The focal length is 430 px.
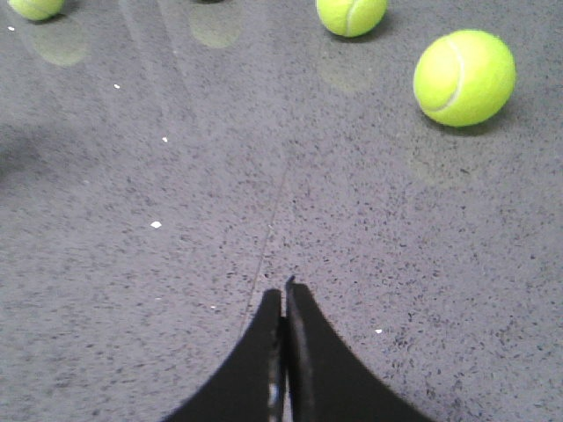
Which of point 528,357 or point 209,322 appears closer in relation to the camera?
point 528,357

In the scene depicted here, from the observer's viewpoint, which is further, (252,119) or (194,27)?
(194,27)

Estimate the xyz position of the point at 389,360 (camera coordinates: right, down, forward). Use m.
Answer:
(0.051, 0.077, 0.210)

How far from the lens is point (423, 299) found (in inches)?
9.08

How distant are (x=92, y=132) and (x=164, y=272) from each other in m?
0.18

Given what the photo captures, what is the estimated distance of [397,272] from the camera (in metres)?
0.24

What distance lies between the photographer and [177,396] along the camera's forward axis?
21.1cm

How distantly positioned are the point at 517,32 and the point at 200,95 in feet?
0.99

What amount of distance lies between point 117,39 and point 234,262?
0.38m

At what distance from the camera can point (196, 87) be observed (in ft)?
1.34

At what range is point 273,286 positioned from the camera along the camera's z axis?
0.25 metres

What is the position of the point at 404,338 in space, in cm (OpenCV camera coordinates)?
(6.0, 6.9, 21.7)

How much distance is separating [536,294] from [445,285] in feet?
0.14

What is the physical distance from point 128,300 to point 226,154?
5.25 inches

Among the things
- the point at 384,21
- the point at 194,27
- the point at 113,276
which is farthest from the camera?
the point at 194,27

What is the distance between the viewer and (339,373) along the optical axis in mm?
74

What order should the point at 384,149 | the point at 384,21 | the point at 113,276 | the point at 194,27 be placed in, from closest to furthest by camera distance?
the point at 113,276 → the point at 384,149 → the point at 384,21 → the point at 194,27

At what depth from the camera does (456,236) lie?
256mm

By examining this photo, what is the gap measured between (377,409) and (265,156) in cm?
27.3

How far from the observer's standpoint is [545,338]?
209mm

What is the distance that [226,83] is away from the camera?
1.339ft

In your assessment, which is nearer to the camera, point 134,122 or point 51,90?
point 134,122

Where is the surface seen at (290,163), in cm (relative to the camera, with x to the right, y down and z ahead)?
(0.4, -2.8, 31.8)
